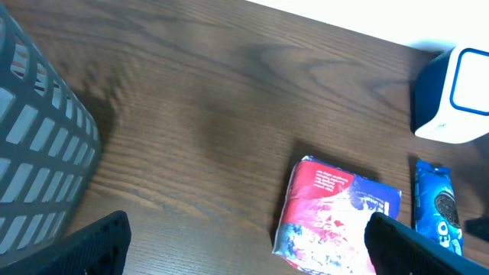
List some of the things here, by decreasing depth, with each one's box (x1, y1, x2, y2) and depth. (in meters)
1. pink and white packet: [273, 157, 401, 275]; 0.276 m
2. gray plastic basket: [0, 4, 101, 267]; 0.208 m

